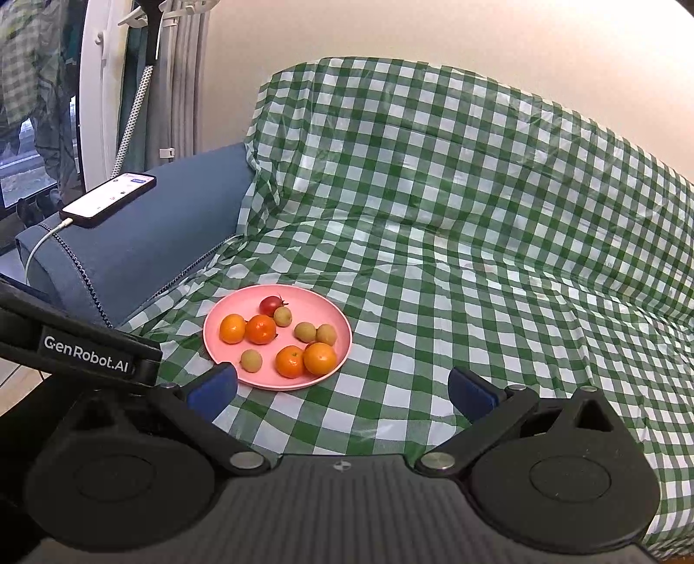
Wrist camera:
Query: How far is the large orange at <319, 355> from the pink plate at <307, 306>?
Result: Around 13.8 cm
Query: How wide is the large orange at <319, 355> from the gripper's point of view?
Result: Around 3.9 cm
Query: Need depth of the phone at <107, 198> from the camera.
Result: Around 35.4 cm
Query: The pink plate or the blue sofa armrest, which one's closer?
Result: The blue sofa armrest
